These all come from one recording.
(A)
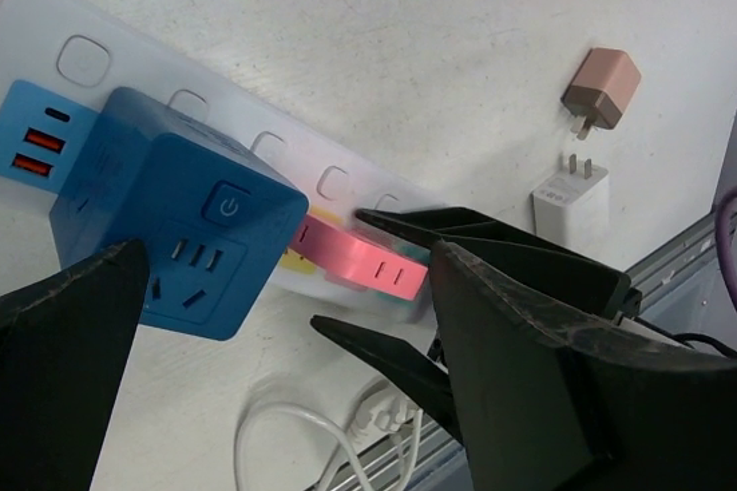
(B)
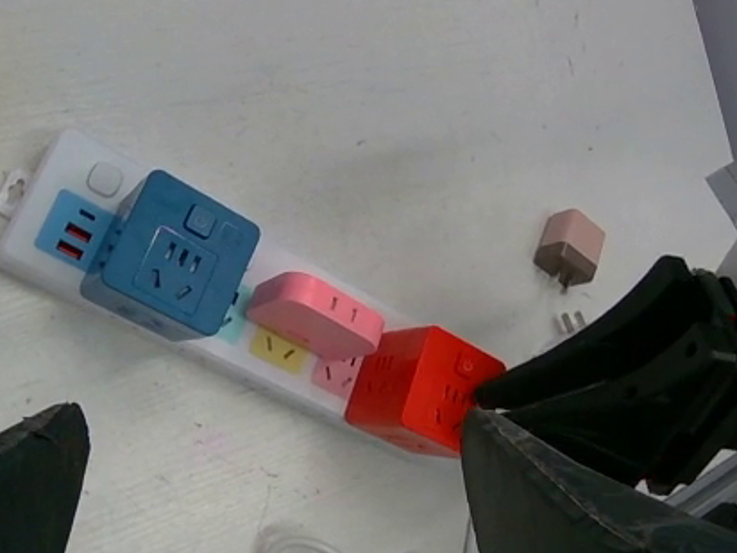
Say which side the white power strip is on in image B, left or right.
left
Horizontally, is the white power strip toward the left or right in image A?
left
